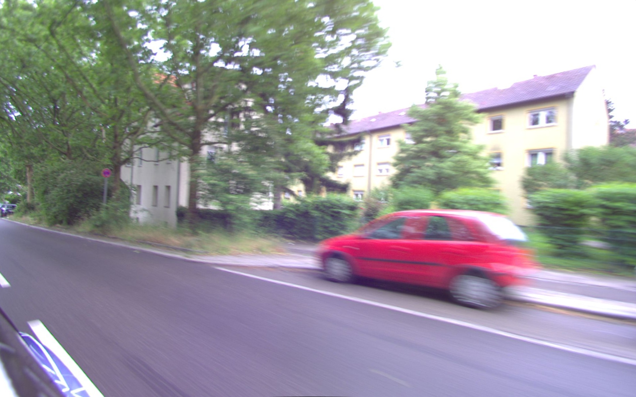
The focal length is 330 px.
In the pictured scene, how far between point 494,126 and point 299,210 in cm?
1989

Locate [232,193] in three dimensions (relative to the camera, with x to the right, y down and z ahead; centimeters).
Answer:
(-273, -14, 1123)

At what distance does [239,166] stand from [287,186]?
2.61 metres

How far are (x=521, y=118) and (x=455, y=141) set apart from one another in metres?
12.3

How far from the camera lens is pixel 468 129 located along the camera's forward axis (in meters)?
15.5

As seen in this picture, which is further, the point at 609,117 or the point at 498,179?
the point at 609,117

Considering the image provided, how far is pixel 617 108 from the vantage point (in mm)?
32767

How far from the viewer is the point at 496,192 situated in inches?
435

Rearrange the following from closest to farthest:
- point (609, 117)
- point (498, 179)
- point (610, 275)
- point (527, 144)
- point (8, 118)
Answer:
1. point (610, 275)
2. point (498, 179)
3. point (527, 144)
4. point (609, 117)
5. point (8, 118)

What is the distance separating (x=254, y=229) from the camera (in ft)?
38.1

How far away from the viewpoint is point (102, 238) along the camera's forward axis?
14064 mm

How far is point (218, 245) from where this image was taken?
9526 millimetres

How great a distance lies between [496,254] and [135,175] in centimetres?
2985

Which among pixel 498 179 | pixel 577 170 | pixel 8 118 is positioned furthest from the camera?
pixel 8 118

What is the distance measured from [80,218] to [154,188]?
8342mm

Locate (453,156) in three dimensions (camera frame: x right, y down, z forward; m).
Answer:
(6.22, -1.74, 14.65)

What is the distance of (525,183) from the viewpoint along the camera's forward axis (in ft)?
76.6

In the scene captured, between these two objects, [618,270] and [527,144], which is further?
[527,144]

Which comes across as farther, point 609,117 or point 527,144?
point 609,117

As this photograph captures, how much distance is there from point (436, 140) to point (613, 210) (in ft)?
25.7

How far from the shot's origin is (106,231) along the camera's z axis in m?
14.5

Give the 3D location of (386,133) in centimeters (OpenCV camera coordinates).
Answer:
(737, -626, 3334)

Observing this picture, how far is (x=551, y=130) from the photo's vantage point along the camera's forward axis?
22336 mm
